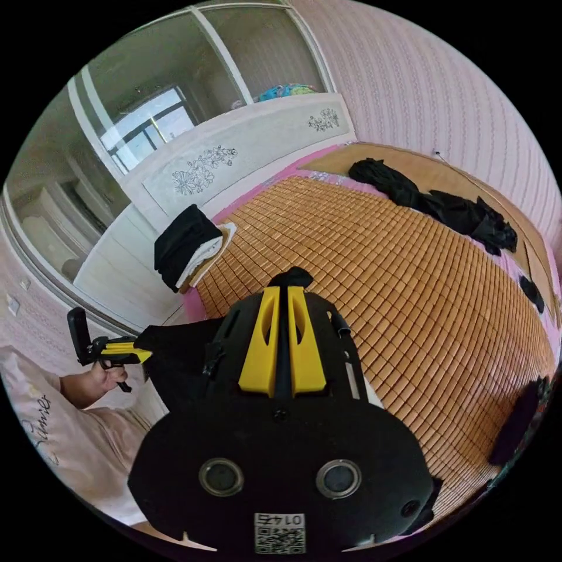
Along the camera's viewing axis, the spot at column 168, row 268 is 57.3cm out.
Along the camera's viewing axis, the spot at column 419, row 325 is 31.9cm out.
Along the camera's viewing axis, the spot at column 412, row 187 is 53.2cm out.
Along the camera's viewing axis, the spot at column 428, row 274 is 36.7cm out.
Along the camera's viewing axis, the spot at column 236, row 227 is 77.5cm out.
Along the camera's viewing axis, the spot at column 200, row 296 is 59.9cm out.
